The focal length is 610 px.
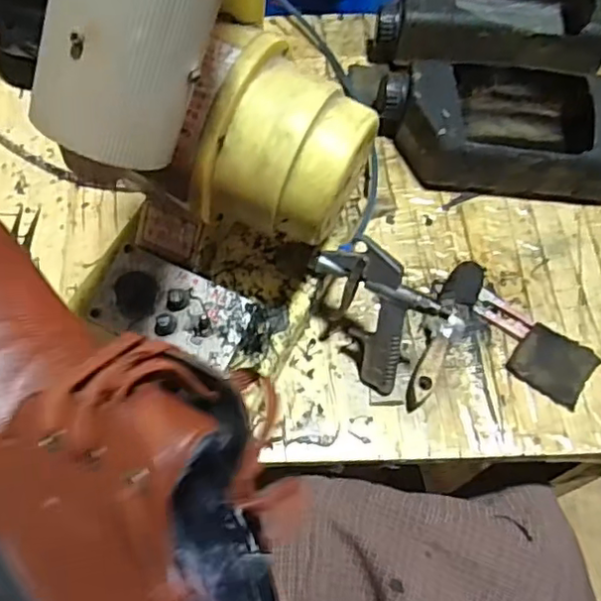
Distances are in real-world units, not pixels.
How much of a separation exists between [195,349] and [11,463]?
0.667 ft

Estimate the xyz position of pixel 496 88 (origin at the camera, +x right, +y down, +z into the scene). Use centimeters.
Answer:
(18.8, -20.5, 65.3)

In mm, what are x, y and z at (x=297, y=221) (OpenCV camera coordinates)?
(-4, -48, 390)

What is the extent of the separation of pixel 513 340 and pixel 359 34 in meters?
0.39

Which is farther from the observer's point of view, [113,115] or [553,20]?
[553,20]

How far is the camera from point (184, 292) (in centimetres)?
44.6

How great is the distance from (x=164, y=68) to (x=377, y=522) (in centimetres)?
36.1

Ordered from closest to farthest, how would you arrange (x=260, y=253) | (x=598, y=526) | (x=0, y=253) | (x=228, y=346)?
(x=0, y=253) → (x=228, y=346) → (x=260, y=253) → (x=598, y=526)

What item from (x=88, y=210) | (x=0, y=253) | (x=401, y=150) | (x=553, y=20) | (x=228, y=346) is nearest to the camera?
(x=0, y=253)

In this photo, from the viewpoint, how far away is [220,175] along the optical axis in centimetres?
38.0

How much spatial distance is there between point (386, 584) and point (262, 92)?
0.34m

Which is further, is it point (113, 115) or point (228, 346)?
point (228, 346)

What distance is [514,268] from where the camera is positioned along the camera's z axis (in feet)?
1.94

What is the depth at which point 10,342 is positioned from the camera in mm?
268

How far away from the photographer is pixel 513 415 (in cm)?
51.7

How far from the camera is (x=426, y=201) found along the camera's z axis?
614 millimetres

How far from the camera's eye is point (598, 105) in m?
0.61

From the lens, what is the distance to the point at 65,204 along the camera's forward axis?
56.7 cm

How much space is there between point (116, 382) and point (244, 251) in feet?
0.88

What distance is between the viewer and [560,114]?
0.67 meters

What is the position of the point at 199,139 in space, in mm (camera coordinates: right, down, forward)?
(-60, -94, 363)

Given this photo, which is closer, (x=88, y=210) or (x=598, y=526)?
(x=88, y=210)

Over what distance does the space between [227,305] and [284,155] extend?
4.96 inches
